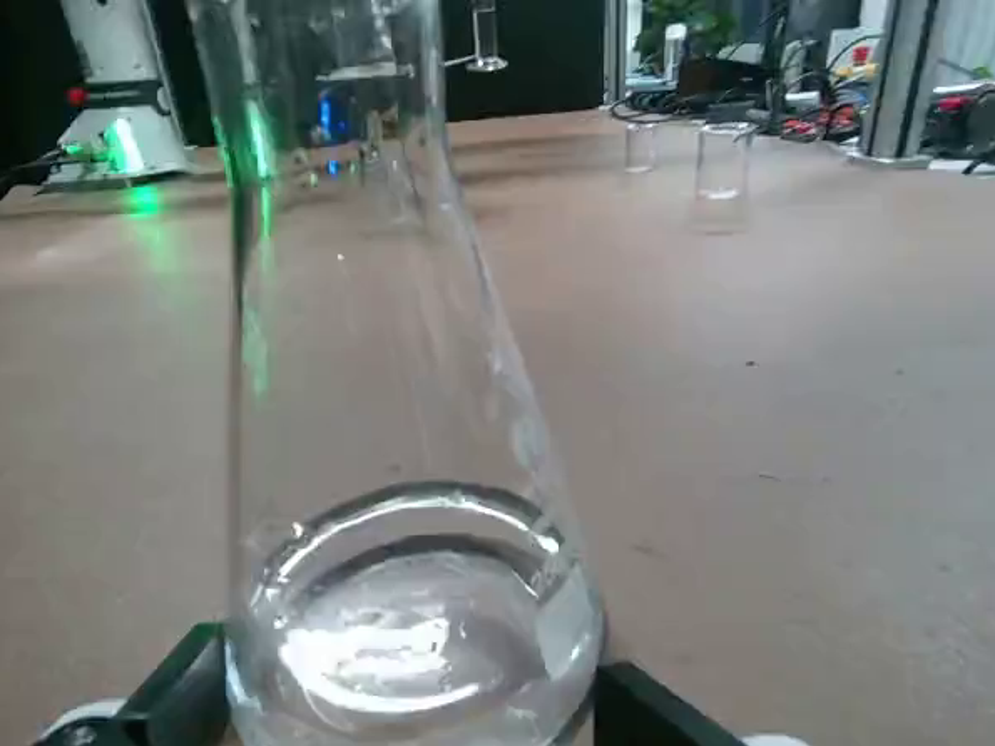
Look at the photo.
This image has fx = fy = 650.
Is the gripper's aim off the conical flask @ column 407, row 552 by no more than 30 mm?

yes

